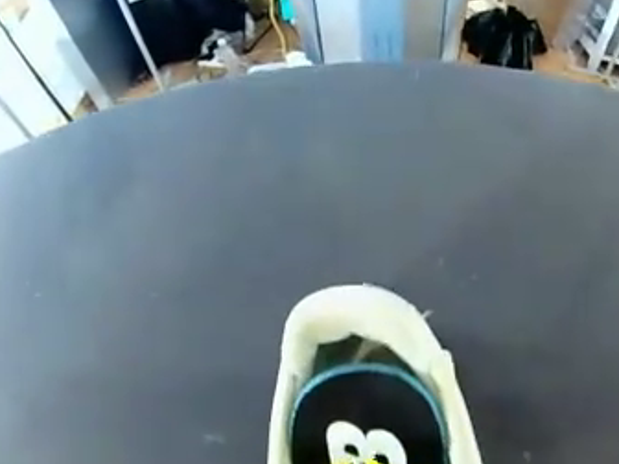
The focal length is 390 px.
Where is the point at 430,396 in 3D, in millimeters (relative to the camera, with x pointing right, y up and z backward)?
(39, -53, -115)

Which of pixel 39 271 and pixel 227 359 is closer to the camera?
pixel 227 359

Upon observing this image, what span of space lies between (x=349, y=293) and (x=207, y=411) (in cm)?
14.9

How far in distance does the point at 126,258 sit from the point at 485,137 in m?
0.308

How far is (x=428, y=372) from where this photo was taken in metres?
0.118

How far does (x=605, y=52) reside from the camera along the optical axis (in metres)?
1.361

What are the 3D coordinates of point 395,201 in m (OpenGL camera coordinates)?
(0.060, 0.023, -0.274)

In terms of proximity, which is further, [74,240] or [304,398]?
[74,240]

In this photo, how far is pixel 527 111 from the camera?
0.310 meters

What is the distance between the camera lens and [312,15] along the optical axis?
26.41 inches

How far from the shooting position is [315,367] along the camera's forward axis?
126 mm

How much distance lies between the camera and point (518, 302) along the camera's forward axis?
219mm

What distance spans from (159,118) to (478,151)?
12.19 inches

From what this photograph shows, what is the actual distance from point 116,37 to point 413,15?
5.202ft

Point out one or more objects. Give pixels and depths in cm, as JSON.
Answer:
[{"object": "insole", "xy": [347, 413], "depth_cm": 11.9}, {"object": "shoe", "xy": [354, 317], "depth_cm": 12.4}]

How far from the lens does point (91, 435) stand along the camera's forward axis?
0.221m

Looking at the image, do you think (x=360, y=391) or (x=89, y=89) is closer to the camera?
(x=360, y=391)

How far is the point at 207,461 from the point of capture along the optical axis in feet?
0.660
